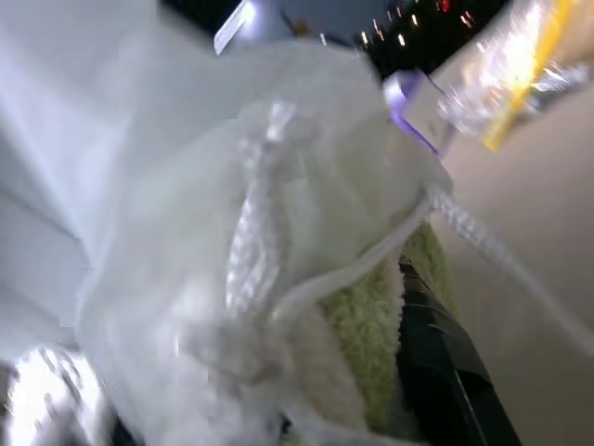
[INFO] estimated 3D distance, the towel seen at (367,343) to the spot at pixel (531,110): 280 millimeters
[INFO] nearer of the spot at pixel (523,70) and the towel seen at (367,343): the towel seen at (367,343)
[INFO] the spot at pixel (396,320) z-depth: 59 millimeters
